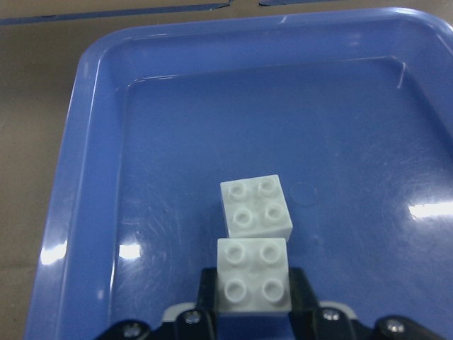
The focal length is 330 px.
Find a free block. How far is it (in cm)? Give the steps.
Location: (255, 207)
Edges: (225, 215), (286, 206)
Span in pixels = sqrt((286 - 225)^2 + (215 - 206)^2) = 62 px
Actual span ≈ 3.2 cm
Distance = focal length * actual span / span in pixels = 330 * 3.2 / 62 = 17.0 cm
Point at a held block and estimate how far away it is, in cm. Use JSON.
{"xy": [253, 276], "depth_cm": 14.4}
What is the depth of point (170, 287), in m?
0.166
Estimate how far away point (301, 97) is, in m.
0.241
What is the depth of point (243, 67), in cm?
25.7
